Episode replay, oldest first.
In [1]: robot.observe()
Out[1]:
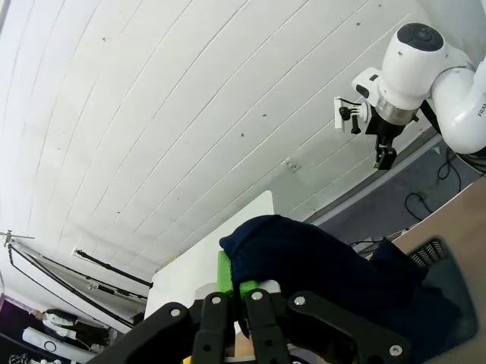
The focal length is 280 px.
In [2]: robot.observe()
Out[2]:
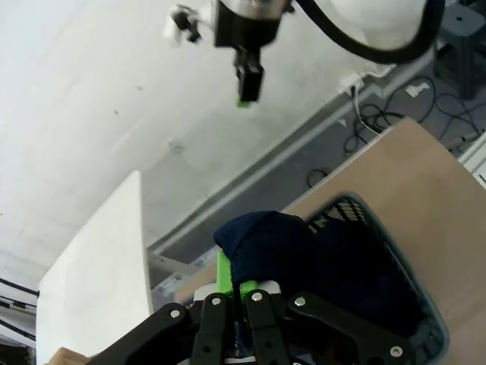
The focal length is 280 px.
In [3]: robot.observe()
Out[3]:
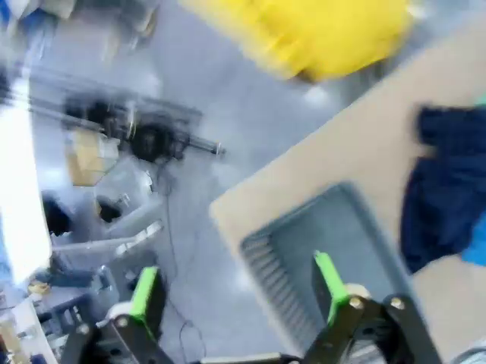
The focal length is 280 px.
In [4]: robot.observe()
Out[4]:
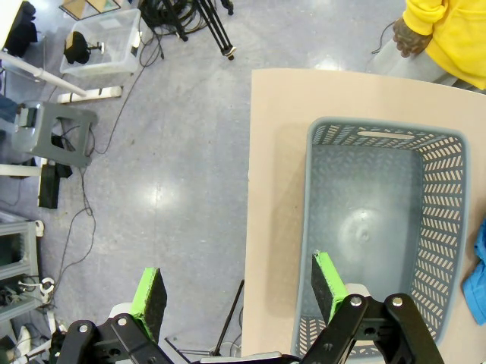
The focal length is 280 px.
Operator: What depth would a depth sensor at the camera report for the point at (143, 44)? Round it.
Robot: Approximately 1.4 m
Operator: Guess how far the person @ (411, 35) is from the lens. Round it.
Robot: Approximately 0.5 m
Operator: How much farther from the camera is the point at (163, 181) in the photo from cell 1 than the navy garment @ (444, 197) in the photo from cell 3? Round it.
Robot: 1.4 m
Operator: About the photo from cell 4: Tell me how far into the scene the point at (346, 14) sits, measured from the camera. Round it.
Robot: Approximately 1.2 m
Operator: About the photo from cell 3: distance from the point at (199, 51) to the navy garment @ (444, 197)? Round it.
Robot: Approximately 1.8 m
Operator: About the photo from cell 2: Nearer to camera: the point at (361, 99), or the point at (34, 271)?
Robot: The point at (361, 99)
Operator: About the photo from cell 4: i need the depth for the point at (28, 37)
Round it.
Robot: Approximately 1.4 m
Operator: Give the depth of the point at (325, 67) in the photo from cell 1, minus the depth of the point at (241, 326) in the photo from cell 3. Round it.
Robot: -0.2 m
